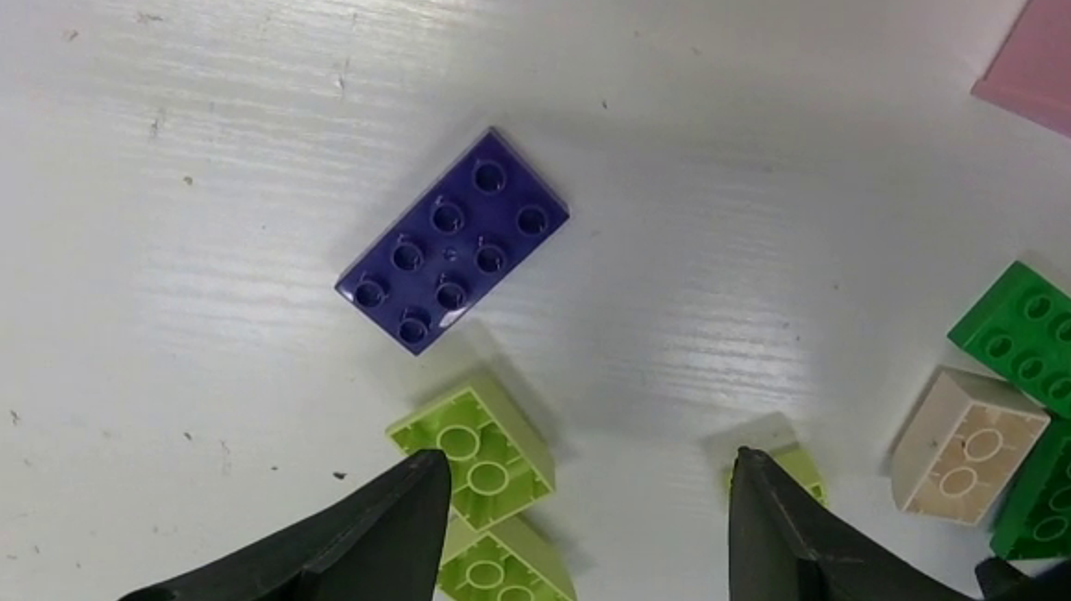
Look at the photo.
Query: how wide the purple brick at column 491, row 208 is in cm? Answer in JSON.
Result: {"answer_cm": 3.1}
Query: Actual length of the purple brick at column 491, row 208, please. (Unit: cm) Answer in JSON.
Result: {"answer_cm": 6.3}
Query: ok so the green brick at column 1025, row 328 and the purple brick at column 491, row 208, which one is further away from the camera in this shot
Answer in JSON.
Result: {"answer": "green brick"}
